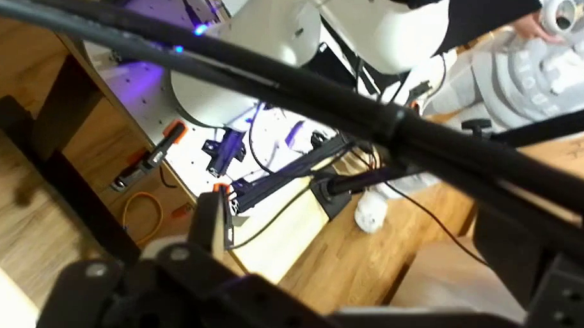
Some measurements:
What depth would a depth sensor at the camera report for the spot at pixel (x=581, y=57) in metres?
I'd estimate 1.31m.
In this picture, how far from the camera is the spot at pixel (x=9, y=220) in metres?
1.25m or so.
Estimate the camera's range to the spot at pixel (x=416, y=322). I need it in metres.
0.10m from the camera.
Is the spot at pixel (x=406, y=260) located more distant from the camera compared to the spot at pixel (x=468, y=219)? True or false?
false
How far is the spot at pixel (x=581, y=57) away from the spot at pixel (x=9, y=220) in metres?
Around 1.62m, point to point.
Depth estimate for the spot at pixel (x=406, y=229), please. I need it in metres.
The depth is 2.29m.
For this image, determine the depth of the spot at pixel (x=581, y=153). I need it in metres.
About 2.34m from the camera.
